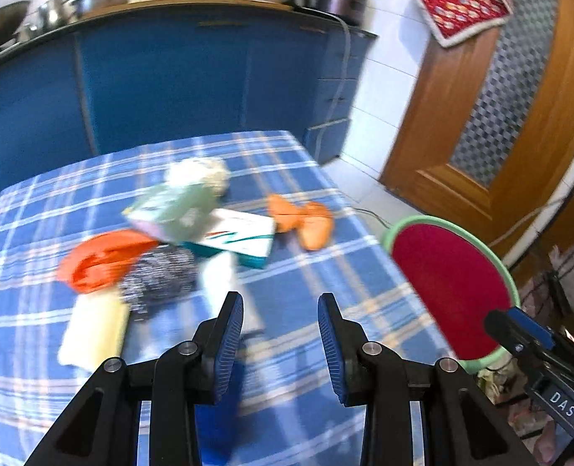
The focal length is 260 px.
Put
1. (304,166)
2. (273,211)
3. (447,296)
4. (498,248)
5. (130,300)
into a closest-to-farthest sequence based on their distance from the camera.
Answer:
1. (130,300)
2. (273,211)
3. (304,166)
4. (447,296)
5. (498,248)

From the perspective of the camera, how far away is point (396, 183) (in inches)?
50.50

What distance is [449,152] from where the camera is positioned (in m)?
1.00

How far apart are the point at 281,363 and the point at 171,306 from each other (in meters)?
0.10

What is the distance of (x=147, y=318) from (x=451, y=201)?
135.0 cm

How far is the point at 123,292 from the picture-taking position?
0.527 feet

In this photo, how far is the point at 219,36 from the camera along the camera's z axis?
0.51m

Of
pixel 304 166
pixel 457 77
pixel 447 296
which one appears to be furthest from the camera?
pixel 457 77

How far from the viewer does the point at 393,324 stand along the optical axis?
208 millimetres

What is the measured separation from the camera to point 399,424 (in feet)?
0.15

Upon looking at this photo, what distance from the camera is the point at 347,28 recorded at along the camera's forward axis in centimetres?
76.2

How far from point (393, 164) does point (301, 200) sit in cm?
112.4

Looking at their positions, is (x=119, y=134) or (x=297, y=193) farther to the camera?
(x=119, y=134)

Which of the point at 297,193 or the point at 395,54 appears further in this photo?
the point at 395,54

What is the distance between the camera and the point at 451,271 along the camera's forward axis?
0.40 m

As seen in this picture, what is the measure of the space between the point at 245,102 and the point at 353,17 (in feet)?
2.28

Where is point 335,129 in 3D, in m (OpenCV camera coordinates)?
(0.254, -0.541, 1.265)

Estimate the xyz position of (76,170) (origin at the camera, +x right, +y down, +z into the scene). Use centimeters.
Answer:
(-32.9, -9.9, 29.5)

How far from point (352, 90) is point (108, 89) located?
3.728 feet

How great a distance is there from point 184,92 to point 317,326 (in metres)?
0.63

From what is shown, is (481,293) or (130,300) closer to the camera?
(130,300)

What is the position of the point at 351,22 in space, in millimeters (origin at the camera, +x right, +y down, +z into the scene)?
(293, -935, 834)

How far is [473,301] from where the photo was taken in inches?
14.04
